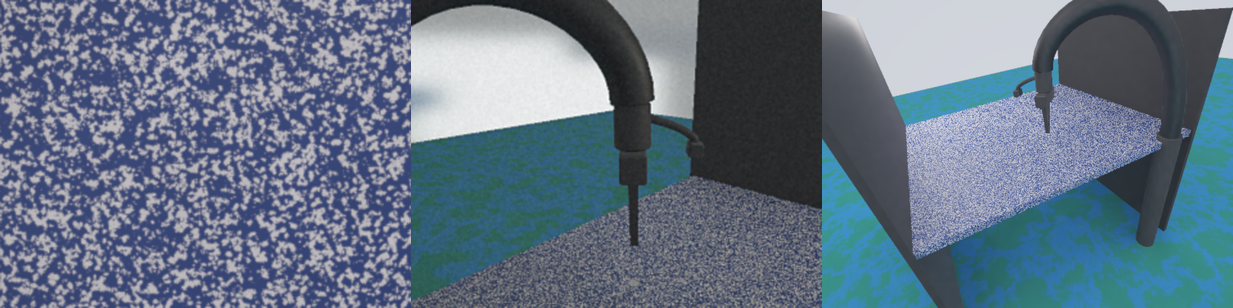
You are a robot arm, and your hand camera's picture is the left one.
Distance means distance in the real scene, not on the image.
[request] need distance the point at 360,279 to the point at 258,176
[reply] Around 6.0 cm.
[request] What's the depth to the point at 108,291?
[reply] Around 23.6 cm.
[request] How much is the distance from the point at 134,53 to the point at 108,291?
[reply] Around 9.5 cm.
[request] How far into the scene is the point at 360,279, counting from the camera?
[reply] Around 22.6 cm.
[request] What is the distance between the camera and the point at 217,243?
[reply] Around 23.1 cm.
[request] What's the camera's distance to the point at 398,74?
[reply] Around 22.2 cm.
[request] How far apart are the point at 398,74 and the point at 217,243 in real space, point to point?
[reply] Around 9.8 cm.
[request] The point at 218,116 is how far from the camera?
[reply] Around 23.0 cm.
